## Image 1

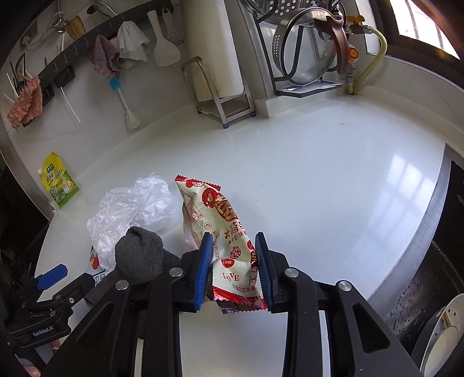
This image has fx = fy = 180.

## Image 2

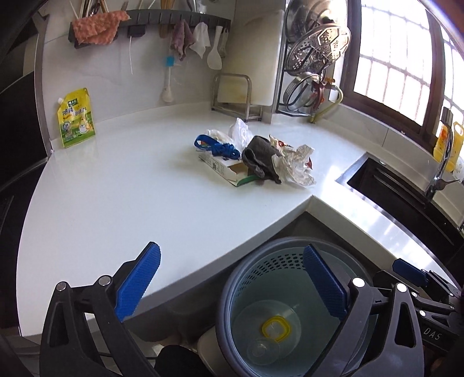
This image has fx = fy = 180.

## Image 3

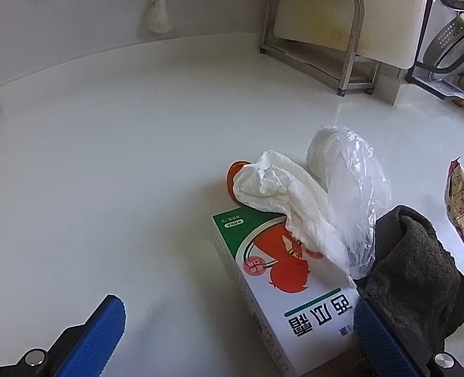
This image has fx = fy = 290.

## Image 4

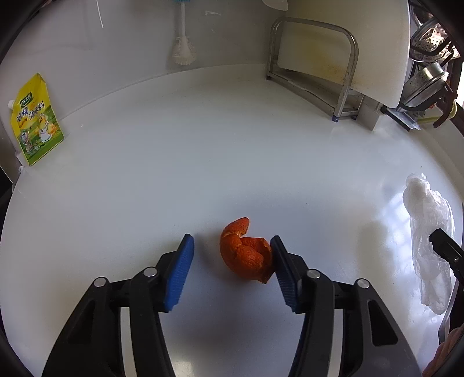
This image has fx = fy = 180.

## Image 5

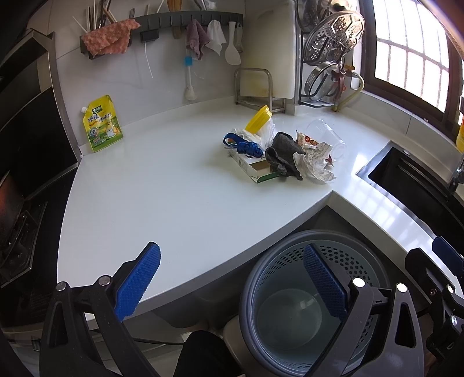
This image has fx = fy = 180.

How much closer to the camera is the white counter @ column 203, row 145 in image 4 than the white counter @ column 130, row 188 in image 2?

5.2 centimetres

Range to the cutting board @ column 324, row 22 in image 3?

36.7 centimetres

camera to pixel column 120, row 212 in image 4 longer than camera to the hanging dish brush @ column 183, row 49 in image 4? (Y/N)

N

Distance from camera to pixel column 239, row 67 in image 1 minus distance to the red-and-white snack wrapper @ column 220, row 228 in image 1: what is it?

9.7 centimetres

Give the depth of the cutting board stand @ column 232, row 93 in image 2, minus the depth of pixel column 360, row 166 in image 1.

40.6 centimetres

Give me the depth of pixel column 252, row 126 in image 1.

33.3 centimetres

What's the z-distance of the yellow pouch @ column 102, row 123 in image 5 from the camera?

45.6 centimetres

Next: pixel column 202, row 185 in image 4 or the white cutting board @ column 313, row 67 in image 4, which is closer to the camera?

Pixel column 202, row 185 in image 4

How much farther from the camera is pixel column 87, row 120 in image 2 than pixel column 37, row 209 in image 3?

20.8 centimetres

